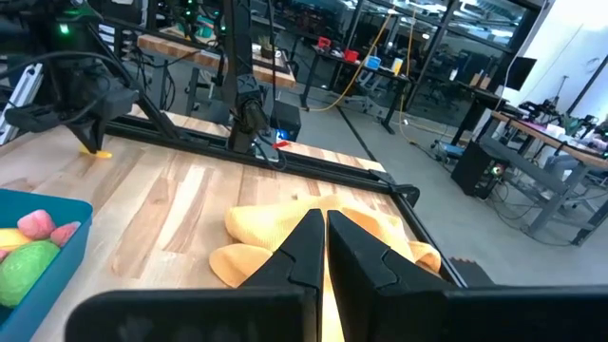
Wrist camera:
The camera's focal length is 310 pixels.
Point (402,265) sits 7 cm from the camera.
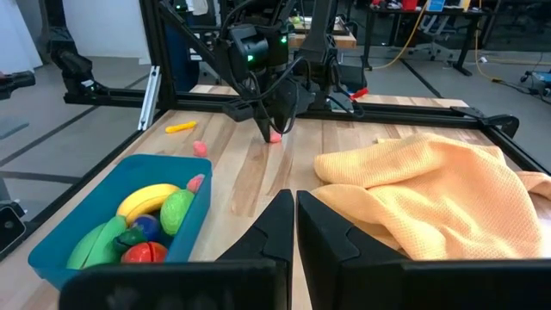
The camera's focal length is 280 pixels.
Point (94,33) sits 394 cm from the camera.
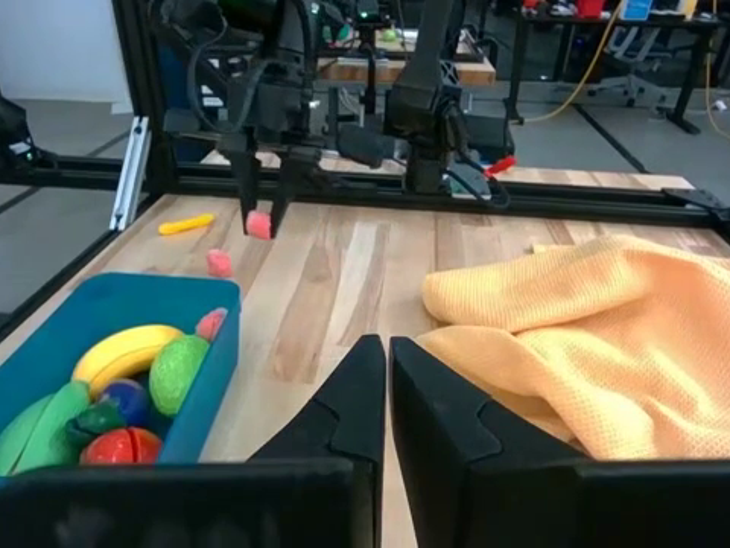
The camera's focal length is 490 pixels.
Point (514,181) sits 70 cm from the camera.
